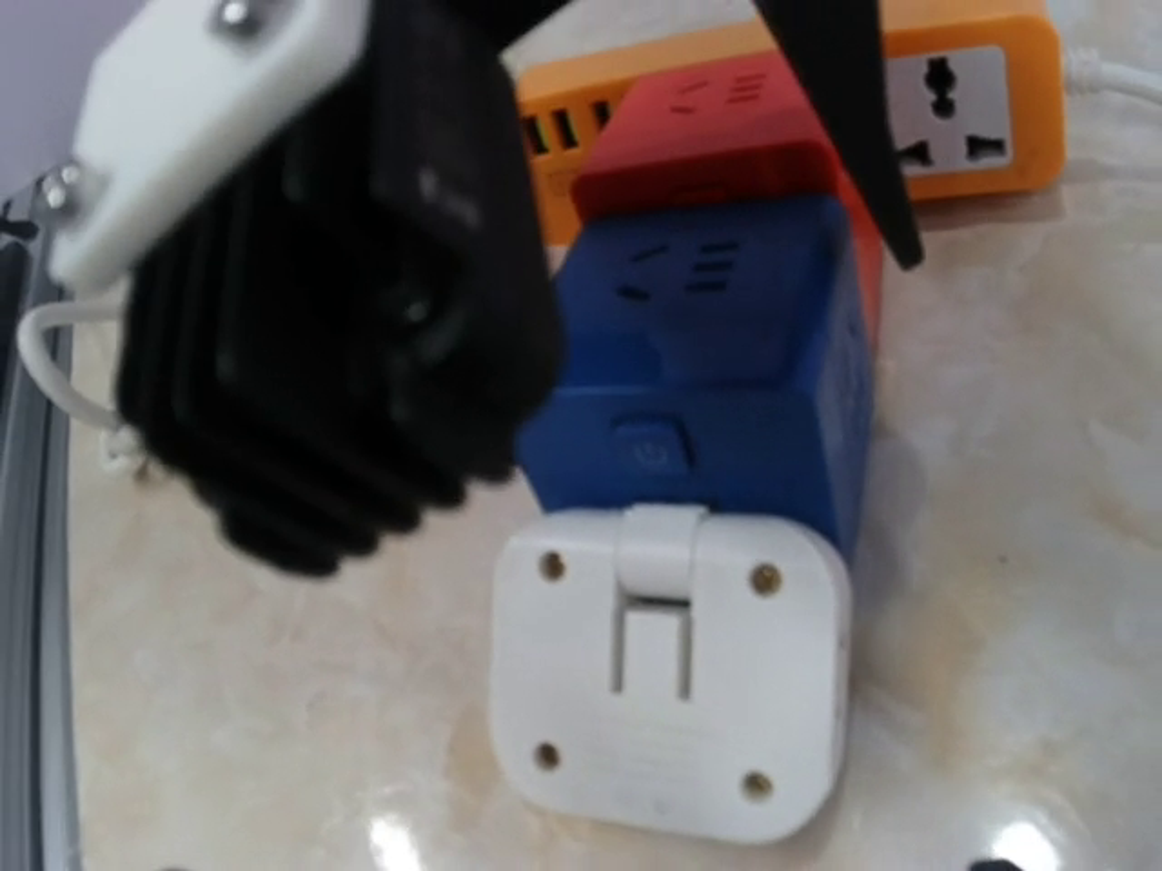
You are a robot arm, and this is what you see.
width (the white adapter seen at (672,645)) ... 6.6 centimetres
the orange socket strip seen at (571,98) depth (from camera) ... 25.1 centimetres
